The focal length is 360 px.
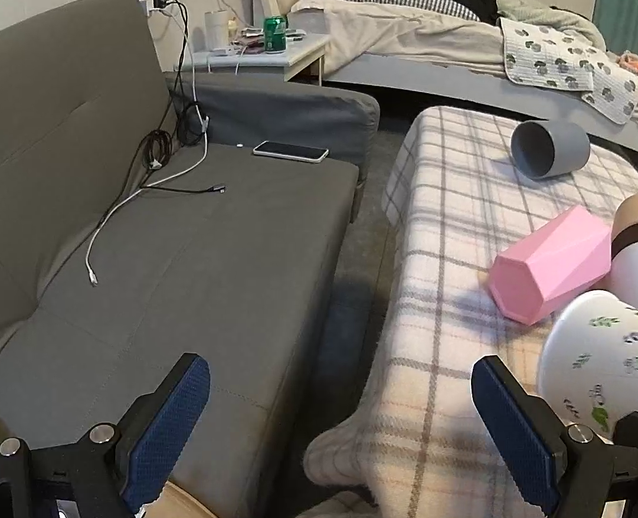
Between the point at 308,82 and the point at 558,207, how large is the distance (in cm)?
121.7

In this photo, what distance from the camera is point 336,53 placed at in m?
1.310

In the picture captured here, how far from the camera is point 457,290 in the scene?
0.252 m

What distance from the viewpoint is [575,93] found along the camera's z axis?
1108mm

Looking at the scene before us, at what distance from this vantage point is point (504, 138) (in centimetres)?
46.0

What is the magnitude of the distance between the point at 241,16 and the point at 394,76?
0.687m

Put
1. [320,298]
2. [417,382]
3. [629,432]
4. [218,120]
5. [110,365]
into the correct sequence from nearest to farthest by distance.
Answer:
[629,432] < [417,382] < [110,365] < [320,298] < [218,120]

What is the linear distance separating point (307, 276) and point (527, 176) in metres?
0.339

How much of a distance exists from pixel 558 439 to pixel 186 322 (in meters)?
0.482

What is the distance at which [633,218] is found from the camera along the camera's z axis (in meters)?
0.214

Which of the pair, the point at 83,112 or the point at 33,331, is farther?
the point at 83,112

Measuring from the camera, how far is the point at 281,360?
44.9cm

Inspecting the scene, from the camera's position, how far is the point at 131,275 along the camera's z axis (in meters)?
0.537

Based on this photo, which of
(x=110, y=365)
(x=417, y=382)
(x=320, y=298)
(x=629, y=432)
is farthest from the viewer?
(x=320, y=298)

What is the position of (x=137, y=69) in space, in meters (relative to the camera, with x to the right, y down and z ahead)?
(-0.410, -0.420, 0.660)

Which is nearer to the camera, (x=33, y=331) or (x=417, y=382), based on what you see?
(x=417, y=382)

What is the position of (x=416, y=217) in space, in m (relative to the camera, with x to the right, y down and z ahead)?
(0.087, -0.037, 0.316)

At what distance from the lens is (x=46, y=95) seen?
46.2 cm

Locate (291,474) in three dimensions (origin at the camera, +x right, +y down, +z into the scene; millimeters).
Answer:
(-47, 330, 490)

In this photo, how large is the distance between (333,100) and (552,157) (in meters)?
0.515

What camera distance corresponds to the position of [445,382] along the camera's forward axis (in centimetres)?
19.9

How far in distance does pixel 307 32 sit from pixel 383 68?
0.353 m

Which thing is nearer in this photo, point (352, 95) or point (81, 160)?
point (81, 160)
